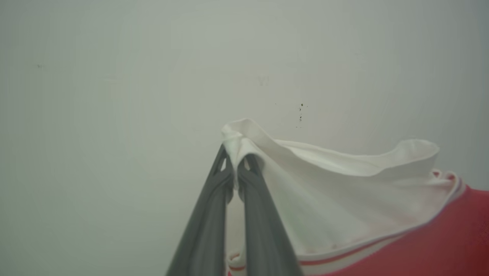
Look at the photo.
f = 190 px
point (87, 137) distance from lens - 0.36 m
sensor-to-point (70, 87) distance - 0.36 m
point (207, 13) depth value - 0.38 m
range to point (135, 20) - 0.38 m
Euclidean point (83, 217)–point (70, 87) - 0.26 m
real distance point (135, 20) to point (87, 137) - 0.26 m
